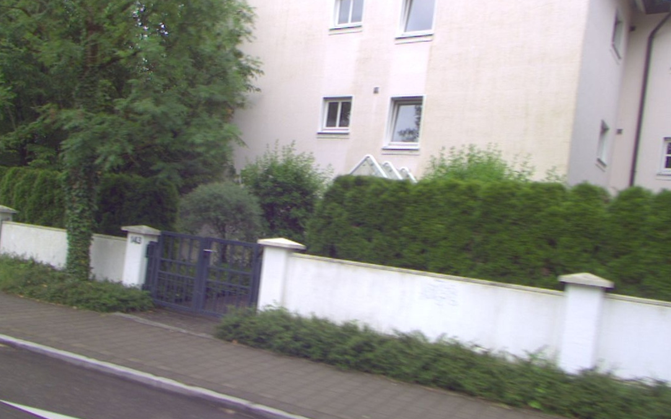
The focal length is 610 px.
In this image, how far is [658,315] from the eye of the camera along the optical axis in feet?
22.4

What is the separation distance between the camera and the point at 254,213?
12086mm

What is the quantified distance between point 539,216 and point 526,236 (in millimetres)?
273

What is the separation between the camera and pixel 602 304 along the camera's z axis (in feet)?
22.8

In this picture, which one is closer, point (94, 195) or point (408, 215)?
point (408, 215)

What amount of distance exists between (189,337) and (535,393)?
422 centimetres

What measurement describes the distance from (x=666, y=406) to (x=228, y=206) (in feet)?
26.7

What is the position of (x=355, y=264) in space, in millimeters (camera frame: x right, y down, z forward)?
(257, 719, 8287)

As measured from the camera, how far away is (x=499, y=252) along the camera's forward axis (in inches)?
306

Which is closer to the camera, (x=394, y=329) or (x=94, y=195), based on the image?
(x=394, y=329)

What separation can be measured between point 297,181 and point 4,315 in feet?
22.0

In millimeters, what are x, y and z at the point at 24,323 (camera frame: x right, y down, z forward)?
(-3964, 1397, 7366)

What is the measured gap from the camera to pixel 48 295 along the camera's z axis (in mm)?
9355

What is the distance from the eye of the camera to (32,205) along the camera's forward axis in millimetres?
11540

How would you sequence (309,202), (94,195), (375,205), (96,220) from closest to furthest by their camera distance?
(375,205), (94,195), (96,220), (309,202)

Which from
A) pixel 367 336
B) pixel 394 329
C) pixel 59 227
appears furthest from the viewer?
pixel 59 227

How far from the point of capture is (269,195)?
13.3m

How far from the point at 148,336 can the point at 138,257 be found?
2362 millimetres

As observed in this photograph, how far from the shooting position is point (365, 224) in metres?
8.64

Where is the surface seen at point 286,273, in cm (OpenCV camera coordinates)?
(-71, 88, 864)

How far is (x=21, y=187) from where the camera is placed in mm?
11774

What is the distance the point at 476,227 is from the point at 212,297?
5.24 metres

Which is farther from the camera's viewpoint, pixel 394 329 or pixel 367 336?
pixel 394 329
